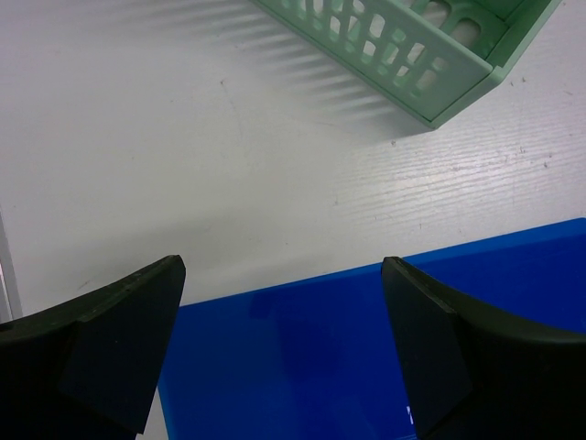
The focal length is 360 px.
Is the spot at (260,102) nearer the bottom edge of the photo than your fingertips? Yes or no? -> no
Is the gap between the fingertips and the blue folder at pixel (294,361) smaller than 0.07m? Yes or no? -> no
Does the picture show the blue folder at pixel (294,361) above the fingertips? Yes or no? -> no
